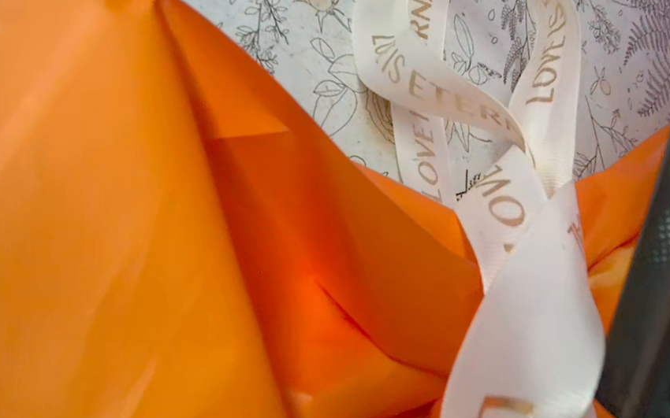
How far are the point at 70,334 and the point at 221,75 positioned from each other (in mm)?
46

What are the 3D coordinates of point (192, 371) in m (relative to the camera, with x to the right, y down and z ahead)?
(-0.022, 0.025, 0.096)

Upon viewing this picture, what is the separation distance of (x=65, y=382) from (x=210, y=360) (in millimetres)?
20

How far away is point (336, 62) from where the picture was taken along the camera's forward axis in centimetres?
21.0

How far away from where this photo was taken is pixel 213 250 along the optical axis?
99 mm

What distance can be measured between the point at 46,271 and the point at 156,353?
0.020 m

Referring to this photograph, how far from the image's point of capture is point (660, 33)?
29.5cm

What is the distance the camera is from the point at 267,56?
7.93 inches

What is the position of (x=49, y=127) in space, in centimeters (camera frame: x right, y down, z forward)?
(-4.2, -1.2, 9.3)

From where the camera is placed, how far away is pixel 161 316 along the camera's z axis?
9.6 centimetres

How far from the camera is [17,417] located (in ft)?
0.296

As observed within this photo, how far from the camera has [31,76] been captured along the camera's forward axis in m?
0.093

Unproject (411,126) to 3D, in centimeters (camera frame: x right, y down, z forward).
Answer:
(3.3, -3.2, 21.4)

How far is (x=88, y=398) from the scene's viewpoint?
0.302 feet

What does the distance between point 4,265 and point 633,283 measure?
0.349 ft

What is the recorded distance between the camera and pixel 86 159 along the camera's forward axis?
9.4cm

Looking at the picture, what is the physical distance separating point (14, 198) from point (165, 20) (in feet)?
0.115
